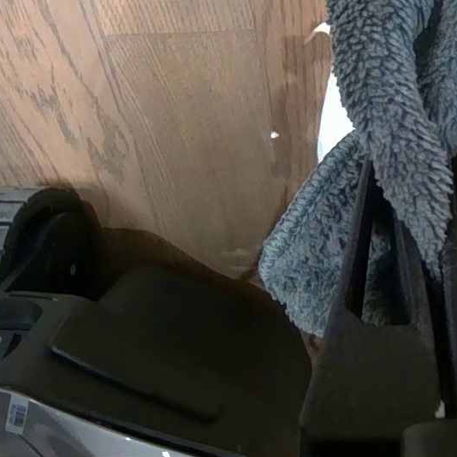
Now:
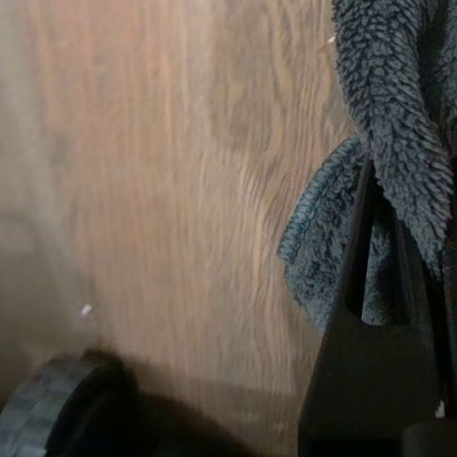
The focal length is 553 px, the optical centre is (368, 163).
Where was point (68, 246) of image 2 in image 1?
[260, 53]
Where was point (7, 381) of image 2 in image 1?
[178, 248]
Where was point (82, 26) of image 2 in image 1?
out of view
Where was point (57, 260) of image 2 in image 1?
[246, 75]
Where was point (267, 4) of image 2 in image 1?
out of view
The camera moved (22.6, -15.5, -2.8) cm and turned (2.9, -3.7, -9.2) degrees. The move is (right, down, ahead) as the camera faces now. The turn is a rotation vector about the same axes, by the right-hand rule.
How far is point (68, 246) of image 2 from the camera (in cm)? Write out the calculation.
In image 1: (260, 53)
Lens distortion: small
Corrected for the turn = (260, 53) rotated by (-2.9, 3.7, 9.2) degrees = (314, 70)
Disparity in x = 314 - 68 = 246 px
Pixels from centre = 314 - 368 = -54 px
Depth = (focal length * move right - pixels from centre * move ahead) / disparity = (553 * 22.6 - (-54) * (-2.8)) / 246 = (12497.8 - 151.2) / 246 = 12346.6 / 246 = 50.2 cm
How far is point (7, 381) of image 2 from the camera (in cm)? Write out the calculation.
In image 1: (178, 248)
Lens distortion: too large to triangulate
Depth ~ 60.1 cm
